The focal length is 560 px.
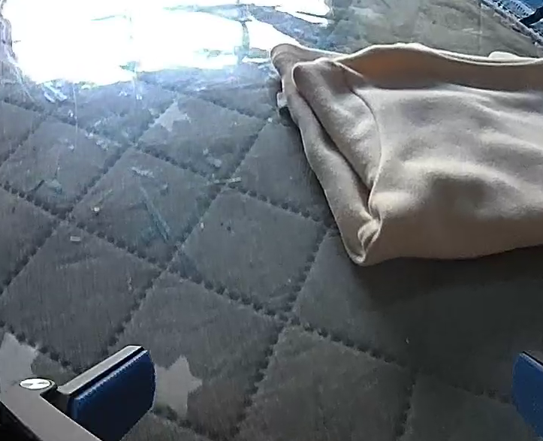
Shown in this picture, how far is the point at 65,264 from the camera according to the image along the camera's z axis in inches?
8.35

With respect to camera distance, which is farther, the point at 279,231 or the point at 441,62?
the point at 441,62

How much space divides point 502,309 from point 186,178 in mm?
152

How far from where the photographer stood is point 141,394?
0.442ft

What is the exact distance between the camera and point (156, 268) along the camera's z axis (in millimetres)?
217

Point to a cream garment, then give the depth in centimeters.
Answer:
[497, 148], 26.0 centimeters

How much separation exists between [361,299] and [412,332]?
24mm

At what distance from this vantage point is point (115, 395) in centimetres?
12.2

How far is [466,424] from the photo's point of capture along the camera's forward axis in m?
0.18

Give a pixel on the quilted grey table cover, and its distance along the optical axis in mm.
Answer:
(152, 215), 236 mm

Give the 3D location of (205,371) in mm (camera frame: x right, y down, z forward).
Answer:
(-23, 52, 187)

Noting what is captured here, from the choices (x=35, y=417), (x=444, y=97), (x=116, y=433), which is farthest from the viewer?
(x=444, y=97)

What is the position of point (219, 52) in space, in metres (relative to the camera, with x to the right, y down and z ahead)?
(-0.034, -0.106, 0.343)

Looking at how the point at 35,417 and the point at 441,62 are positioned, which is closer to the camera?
the point at 35,417

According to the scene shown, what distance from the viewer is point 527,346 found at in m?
0.21

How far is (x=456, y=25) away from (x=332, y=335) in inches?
13.23

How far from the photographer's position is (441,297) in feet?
0.73

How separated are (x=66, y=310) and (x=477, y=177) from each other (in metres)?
0.18

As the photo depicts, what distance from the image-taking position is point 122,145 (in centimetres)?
26.7
